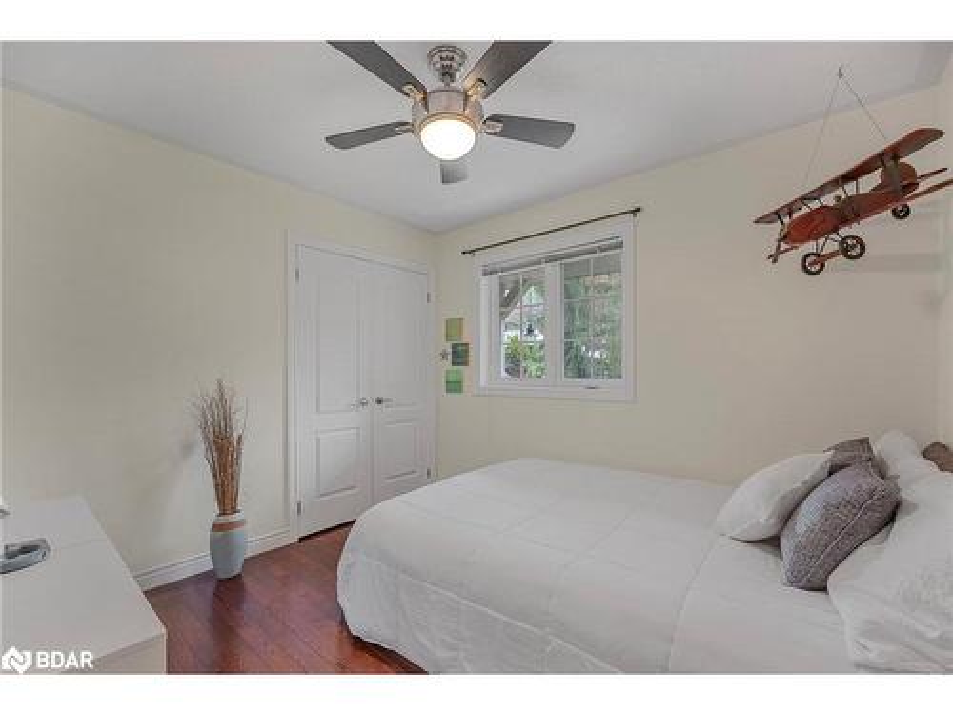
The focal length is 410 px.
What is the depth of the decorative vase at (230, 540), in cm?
226.4
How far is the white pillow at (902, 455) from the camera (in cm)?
148.7
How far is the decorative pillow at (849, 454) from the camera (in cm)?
155.9
